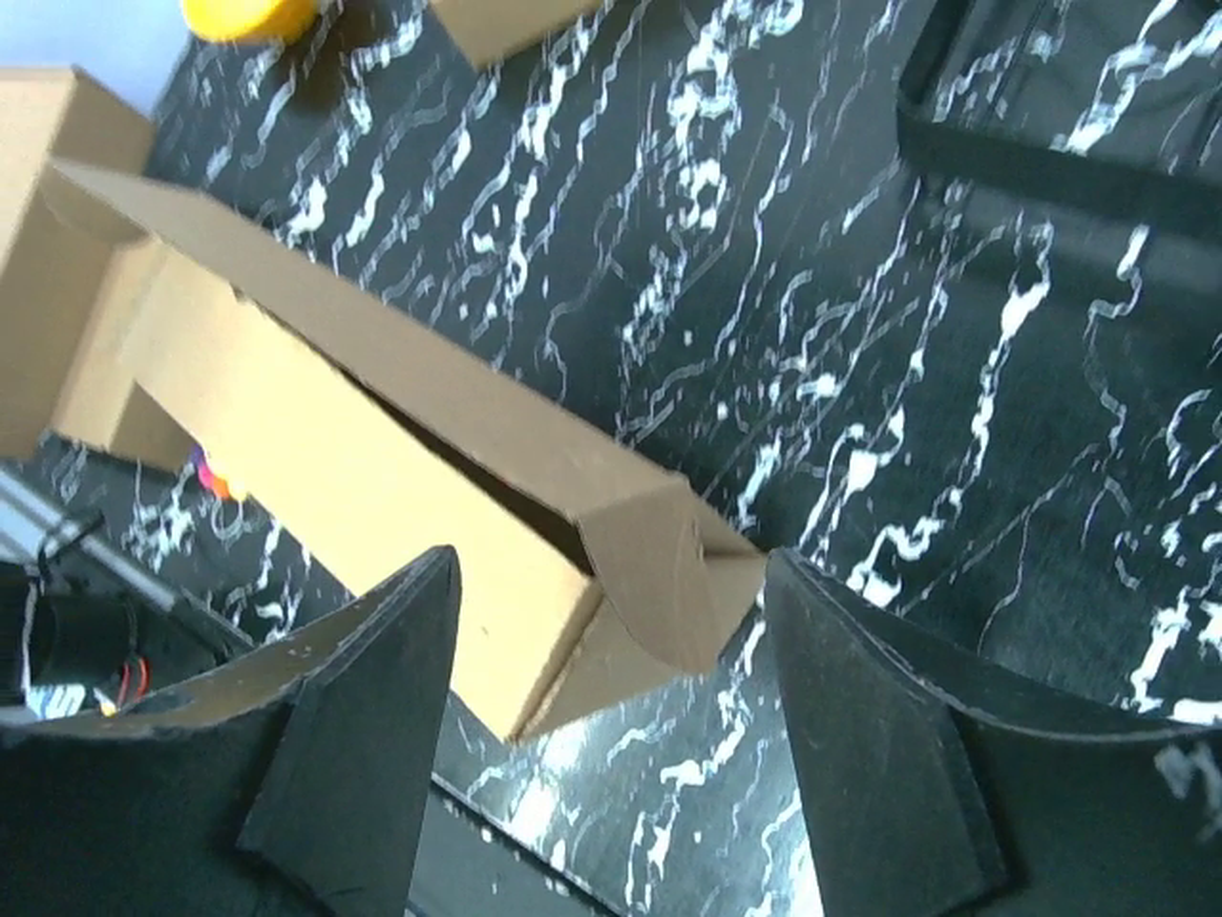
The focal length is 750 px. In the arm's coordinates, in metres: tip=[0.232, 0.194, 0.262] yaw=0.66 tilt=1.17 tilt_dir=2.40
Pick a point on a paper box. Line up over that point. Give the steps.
Paper box: at (388, 447)
Spot straight below the gripper: (684, 589)
Offset right in the image ≈ -0.101 m
Offset up in the image ≈ 0.051 m
Image right, in the arm's axes = (cos(yaw), sin(yaw)) = (cos(0.66), sin(0.66)) = (0.790, 0.613)
Image up, in the arm's axes = (-sin(yaw), cos(yaw)) = (-0.613, 0.790)
Move = offset right × image right + offset up × image up = -0.101 × (0.790, 0.613) + 0.051 × (-0.613, 0.790) = (-0.111, -0.022) m
Target = tip + move = (0.232, 0.194) + (-0.111, -0.022) = (0.121, 0.172) m
Length of the move = √((-0.111)² + (-0.022)²) = 0.113 m
Lined up before moving (within 0.02 m)? 0.113 ≥ 0.02, so no
